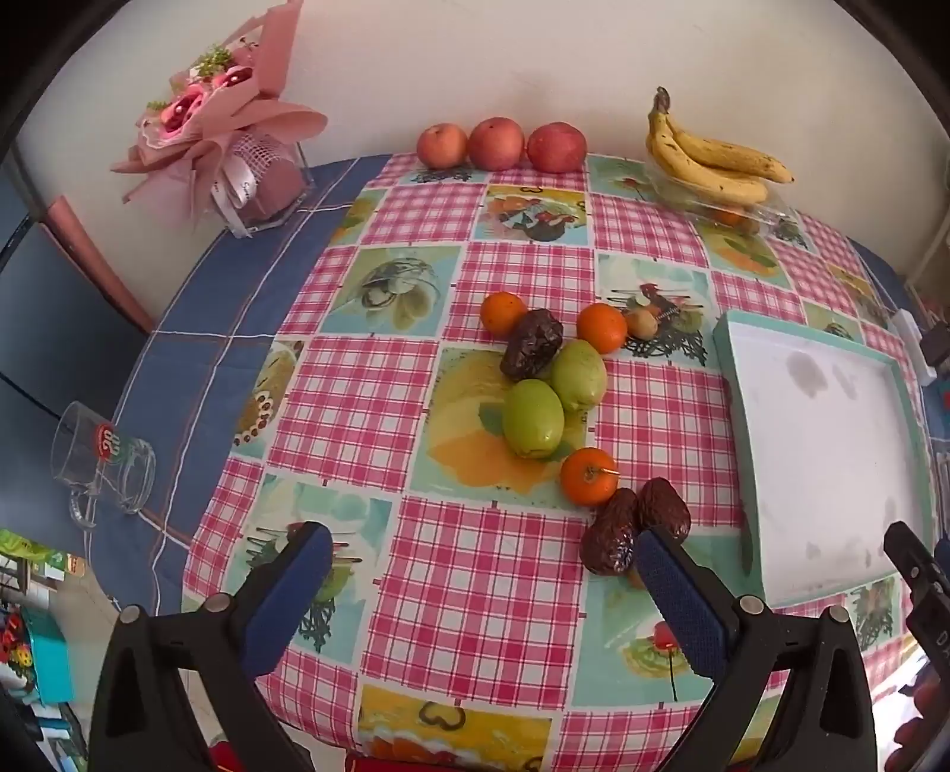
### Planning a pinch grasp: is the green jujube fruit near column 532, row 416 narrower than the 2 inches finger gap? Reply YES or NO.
YES

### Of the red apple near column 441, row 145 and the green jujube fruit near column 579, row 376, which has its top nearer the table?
green jujube fruit

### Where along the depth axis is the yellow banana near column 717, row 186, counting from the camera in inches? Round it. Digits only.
11

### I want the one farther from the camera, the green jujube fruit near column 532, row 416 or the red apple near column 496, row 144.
red apple

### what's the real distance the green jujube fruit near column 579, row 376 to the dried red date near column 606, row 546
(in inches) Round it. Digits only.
4

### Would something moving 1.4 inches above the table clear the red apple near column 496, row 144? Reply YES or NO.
NO

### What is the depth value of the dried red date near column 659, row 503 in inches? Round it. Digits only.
8

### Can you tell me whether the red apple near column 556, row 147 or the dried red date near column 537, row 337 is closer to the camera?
dried red date

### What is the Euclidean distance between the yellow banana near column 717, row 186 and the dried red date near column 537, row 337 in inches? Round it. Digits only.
12

